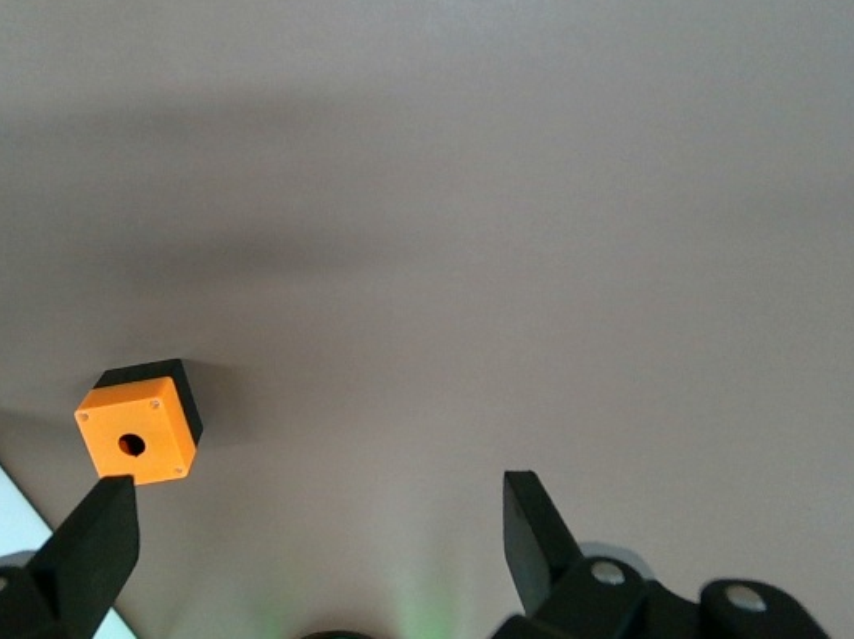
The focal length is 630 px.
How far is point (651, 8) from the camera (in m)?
0.451
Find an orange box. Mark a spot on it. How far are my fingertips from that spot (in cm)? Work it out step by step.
Where the fingertips would meet: at (320, 482), depth ≈ 16.4 cm
Orange box: at (140, 425), depth ≈ 49.6 cm
Ahead = object depth - fingertip depth = 49.6 - 16.4 = 33.2 cm
Right of the fingertips ≈ -16.5 cm
Down from the fingertips ≈ 7.7 cm
Distance = √(ahead² + right² + down²) = √(33.2² + (-16.5)² + 7.7²) = 37.9 cm
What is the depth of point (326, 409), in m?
0.566
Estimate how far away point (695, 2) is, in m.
0.450
